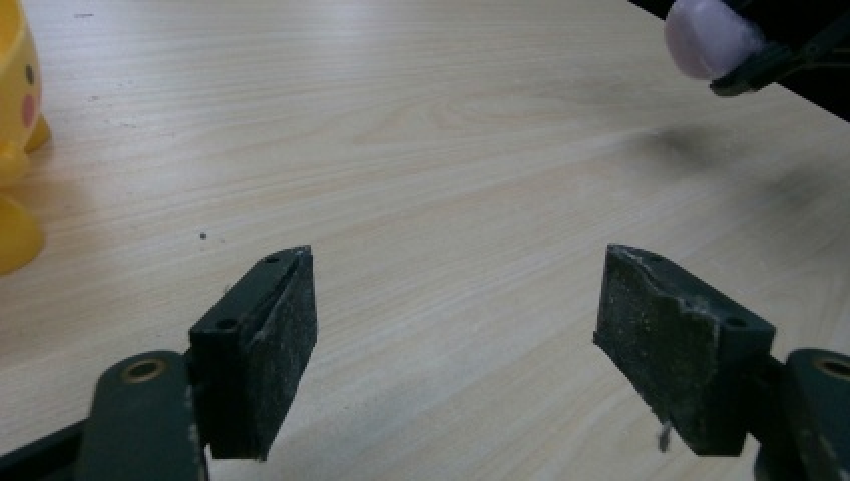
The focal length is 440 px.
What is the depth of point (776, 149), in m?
0.363
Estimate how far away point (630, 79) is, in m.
0.394
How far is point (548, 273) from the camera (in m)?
0.196
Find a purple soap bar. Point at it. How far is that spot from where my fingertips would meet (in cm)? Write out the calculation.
Where the fingertips would meet: at (462, 269), depth ~ 11.4 cm
Purple soap bar: at (712, 39), depth ~ 24.5 cm
Forward = object depth - fingertip depth = 24.5 - 11.4 = 13.1 cm
Right of the fingertips ~ 15.4 cm
Down from the fingertips ~ -12.2 cm
Distance = sqrt(forward**2 + right**2 + down**2) = sqrt(13.1**2 + 15.4**2 + (-12.2)**2) = 23.6 cm
